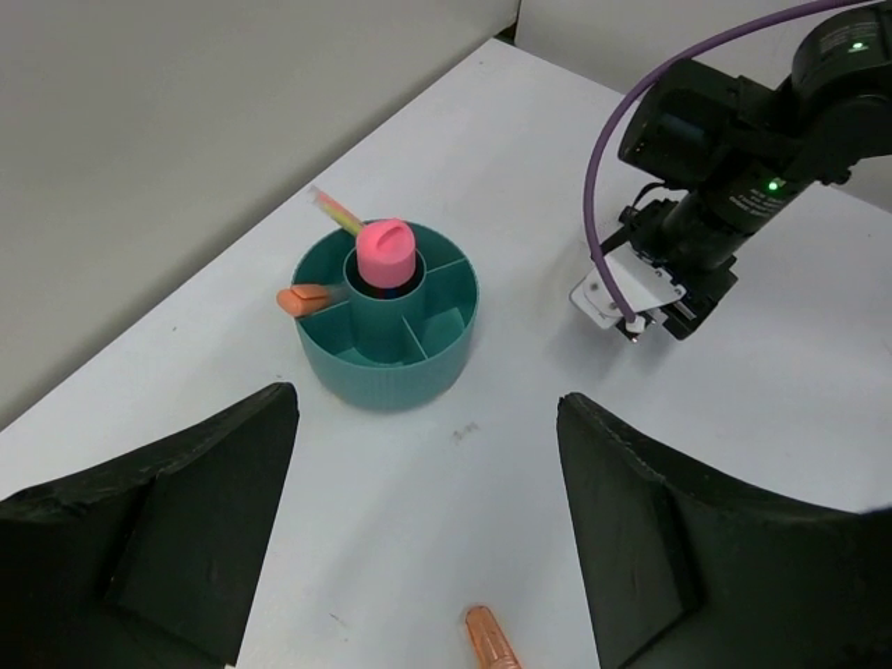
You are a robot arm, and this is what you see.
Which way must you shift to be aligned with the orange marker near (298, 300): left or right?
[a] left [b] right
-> [a]
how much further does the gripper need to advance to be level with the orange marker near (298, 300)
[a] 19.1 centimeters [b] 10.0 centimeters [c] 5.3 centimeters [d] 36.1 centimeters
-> [a]
